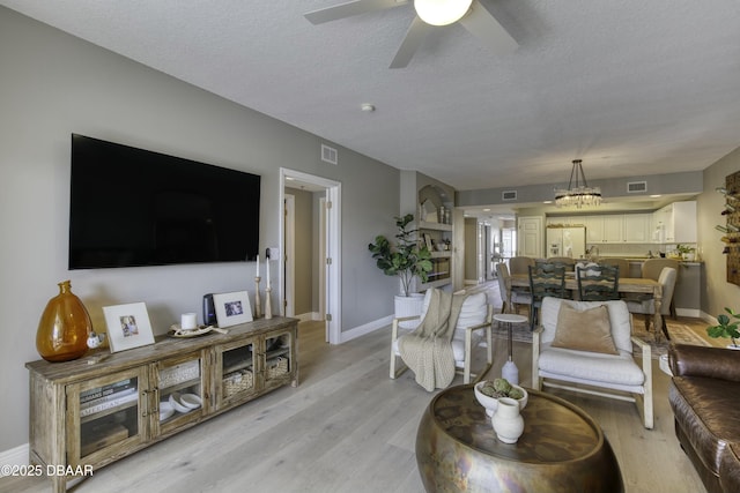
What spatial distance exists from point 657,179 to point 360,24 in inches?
254

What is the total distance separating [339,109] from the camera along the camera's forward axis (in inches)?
132

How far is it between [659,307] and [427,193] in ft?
13.2

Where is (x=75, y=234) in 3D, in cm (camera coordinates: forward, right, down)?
(217, -185, -7)

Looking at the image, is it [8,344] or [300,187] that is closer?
[8,344]

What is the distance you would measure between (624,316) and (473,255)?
8.76 m

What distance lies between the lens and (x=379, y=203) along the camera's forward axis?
5.37m

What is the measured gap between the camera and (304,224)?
5641mm

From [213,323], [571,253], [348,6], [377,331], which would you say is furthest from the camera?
[571,253]

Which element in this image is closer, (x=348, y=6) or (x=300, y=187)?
(x=348, y=6)

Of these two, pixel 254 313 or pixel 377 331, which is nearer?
pixel 254 313

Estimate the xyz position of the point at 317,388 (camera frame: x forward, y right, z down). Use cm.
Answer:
(317, -48, 130)

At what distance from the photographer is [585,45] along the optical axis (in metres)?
2.28

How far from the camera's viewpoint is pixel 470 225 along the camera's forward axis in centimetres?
1145

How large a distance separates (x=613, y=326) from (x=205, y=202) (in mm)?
3589

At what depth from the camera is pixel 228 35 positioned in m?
2.19

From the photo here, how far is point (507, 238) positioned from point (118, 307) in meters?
14.0

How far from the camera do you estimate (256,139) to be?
3.40 metres

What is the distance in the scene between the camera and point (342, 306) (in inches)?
182

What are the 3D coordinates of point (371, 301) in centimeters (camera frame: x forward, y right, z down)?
(523, 3, 84)

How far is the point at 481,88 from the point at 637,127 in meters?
2.16

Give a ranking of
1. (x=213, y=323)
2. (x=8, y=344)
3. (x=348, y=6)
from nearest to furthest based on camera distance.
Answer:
(x=348, y=6) → (x=8, y=344) → (x=213, y=323)

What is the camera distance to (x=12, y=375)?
2006 mm
